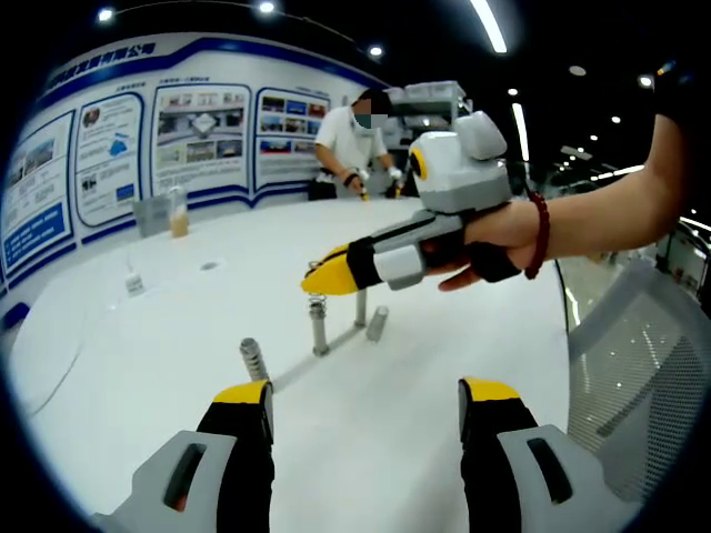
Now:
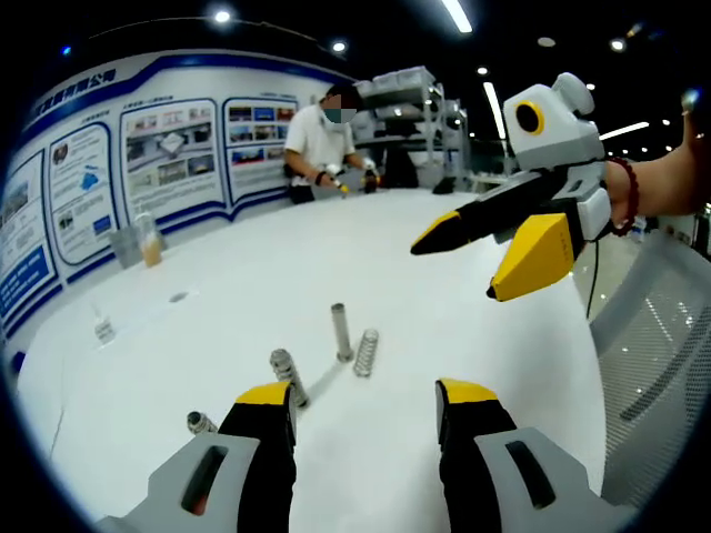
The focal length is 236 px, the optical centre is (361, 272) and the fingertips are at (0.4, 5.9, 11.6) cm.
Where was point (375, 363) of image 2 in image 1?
[383, 332]
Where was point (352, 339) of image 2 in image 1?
[368, 312]
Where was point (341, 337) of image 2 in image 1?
[359, 308]
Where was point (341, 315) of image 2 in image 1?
[363, 292]
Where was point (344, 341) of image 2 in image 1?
[362, 312]
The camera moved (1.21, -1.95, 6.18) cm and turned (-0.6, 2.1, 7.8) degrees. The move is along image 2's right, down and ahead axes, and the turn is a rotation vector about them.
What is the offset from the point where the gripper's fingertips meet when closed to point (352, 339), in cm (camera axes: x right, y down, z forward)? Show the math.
In image 1: (368, 312)
Lens distortion: small
Corrected for the turn = (368, 312) rotated by (0.6, -2.1, -7.8) degrees = (365, 309)
Shift in y = 309 − 339 = -30 px
Pixels from centre = 309 − 272 = 37 px
Depth = (focal length × move down − pixels from centre × move ahead) ÷ shift = (236 × (-1.95) − 37 × 6.18) ÷ (-30) = (-460.2 − 228.66) ÷ (-30) = -688.86 ÷ (-30) = 23.0 cm
Right of the camera ≈ -0.9 cm
Down from the camera ≈ 6.7 cm
Offset = (right, down, depth) − fingertips = (-0.9, 6.7, 23.0) − (0.4, 5.9, 11.6) = (-1.3, 0.8, 11.4) cm
If I closed now, would that point be between the fingertips? no
